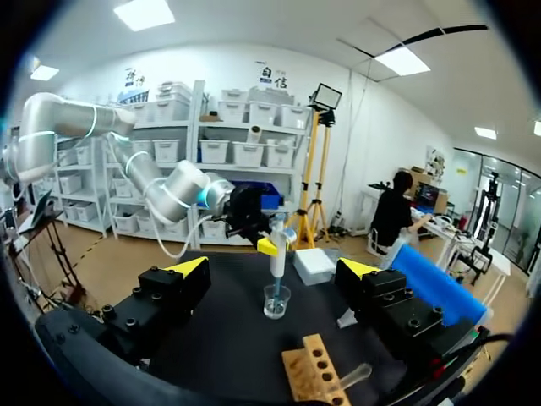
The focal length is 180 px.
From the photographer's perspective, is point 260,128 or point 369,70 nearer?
point 260,128

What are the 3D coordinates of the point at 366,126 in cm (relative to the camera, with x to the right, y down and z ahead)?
(147.2, -113.8, 241.6)

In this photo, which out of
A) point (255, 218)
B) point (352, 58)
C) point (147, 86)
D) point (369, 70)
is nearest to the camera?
point (255, 218)

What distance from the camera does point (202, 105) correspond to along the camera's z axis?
5.731 ft

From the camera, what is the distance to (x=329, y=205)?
103.46 inches

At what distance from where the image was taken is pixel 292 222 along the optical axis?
2225mm

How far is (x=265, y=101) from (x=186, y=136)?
107.4cm

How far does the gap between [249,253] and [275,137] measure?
164.8 cm

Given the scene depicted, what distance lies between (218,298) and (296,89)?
241.4 cm

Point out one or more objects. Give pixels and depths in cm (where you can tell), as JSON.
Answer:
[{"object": "white box", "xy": [314, 264], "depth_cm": 55.6}, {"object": "beaker", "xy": [277, 302]}]

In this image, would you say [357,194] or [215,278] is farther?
[357,194]

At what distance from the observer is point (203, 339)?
0.969ft

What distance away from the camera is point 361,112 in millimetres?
2328

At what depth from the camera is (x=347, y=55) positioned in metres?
1.70

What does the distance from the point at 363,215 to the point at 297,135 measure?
175.4 centimetres

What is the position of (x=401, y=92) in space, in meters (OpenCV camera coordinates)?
(2.337, -1.935, 2.228)

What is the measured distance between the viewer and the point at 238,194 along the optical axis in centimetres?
36.4

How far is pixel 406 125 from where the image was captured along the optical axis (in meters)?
2.57
